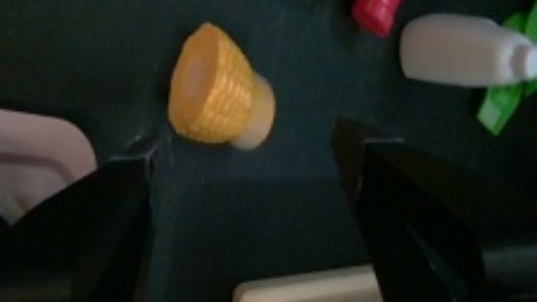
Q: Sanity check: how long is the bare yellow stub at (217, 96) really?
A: Roughly 4.7cm at its longest.
